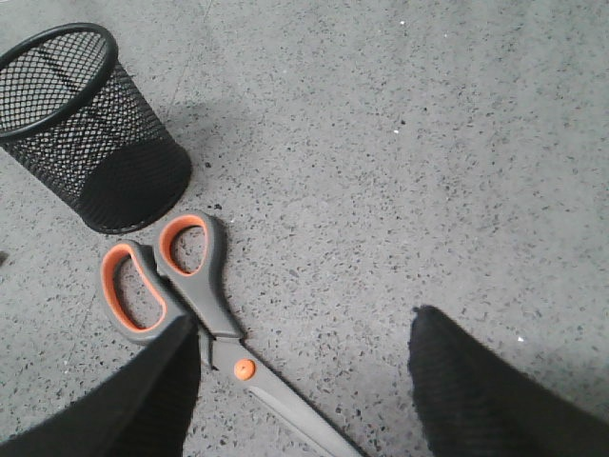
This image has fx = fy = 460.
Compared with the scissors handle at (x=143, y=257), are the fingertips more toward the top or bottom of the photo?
bottom
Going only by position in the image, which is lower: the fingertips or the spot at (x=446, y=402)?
the spot at (x=446, y=402)
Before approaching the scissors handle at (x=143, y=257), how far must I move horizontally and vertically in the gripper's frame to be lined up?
left by 9.5 centimeters, then down by 4.7 centimeters
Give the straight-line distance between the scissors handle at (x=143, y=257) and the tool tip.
18.6 centimeters
